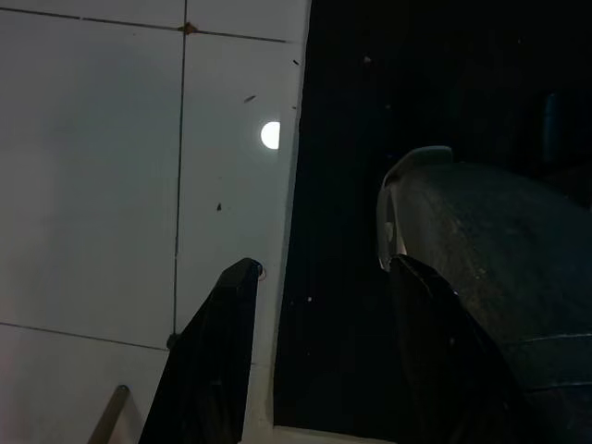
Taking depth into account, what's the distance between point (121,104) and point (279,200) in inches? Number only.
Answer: 12.1
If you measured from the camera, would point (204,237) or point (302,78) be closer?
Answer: point (302,78)
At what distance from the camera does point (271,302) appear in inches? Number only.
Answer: 27.4
